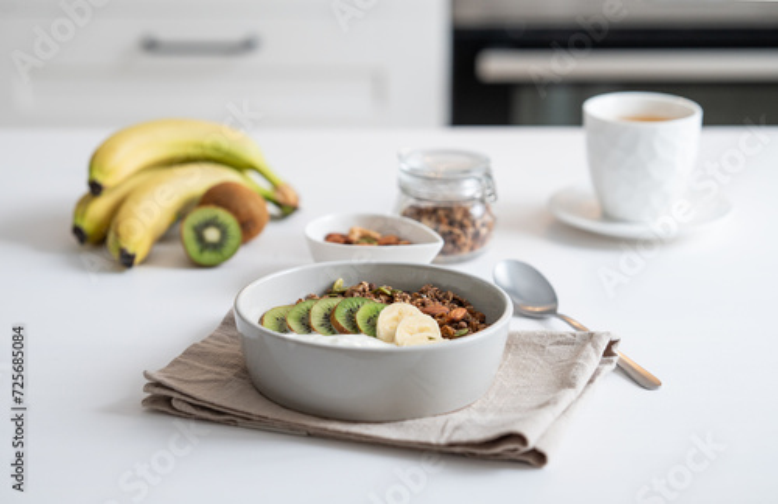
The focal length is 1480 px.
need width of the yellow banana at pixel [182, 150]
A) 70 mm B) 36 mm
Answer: B
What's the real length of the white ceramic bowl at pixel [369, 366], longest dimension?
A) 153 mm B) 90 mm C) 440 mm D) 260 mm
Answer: A
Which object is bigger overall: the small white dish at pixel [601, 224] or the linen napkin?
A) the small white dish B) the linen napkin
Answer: B
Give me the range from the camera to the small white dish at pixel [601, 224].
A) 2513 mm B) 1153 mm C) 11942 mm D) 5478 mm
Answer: B
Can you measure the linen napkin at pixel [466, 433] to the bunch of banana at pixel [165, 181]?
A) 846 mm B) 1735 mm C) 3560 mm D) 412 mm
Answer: D
